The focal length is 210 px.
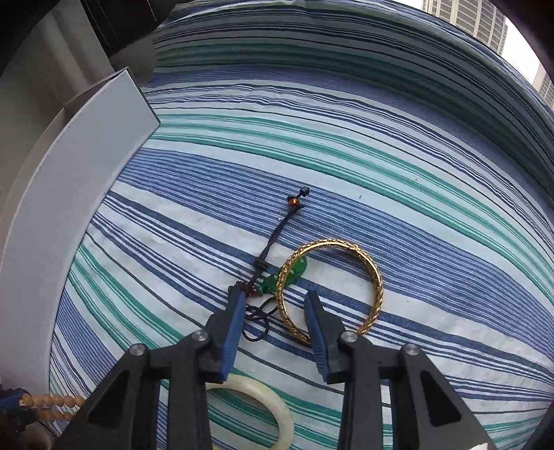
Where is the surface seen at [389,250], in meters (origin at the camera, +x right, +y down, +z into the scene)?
(0.076, 0.008, 0.127)

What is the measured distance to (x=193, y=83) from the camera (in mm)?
253

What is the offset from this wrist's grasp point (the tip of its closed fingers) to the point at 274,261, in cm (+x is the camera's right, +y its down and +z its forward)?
(-0.2, -2.2, 0.5)

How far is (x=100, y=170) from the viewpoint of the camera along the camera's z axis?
0.163m

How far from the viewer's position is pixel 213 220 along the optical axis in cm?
15.1

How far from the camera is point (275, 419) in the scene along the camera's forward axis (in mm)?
96

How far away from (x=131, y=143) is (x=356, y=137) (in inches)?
9.52

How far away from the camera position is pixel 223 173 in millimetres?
166

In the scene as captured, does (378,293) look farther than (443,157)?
No

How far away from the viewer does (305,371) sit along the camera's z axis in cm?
10.7

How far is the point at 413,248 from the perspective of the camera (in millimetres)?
125

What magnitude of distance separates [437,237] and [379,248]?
0.052m

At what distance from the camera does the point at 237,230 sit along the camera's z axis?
14.6cm

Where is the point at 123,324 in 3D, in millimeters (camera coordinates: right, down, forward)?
(-122, 69, 128)

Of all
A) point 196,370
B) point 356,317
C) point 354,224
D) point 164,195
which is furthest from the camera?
point 164,195

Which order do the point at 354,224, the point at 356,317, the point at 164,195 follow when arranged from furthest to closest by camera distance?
the point at 164,195 > the point at 354,224 > the point at 356,317

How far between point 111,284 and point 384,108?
32.5cm

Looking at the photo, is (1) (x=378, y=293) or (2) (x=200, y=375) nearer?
(2) (x=200, y=375)

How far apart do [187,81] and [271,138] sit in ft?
0.797

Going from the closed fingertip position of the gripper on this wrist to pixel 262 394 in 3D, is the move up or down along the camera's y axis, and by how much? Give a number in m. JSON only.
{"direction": "down", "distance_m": 0.054}

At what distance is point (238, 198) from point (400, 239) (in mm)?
120

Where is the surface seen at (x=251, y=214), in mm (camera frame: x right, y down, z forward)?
(-17, -17, 149)

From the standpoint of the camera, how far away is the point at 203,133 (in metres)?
0.193

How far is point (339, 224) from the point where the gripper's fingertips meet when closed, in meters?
0.063

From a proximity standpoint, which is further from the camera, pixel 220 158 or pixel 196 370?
pixel 220 158

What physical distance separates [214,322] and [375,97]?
270 millimetres

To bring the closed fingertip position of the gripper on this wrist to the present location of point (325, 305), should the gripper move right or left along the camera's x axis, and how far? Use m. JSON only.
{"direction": "right", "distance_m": 0.029}
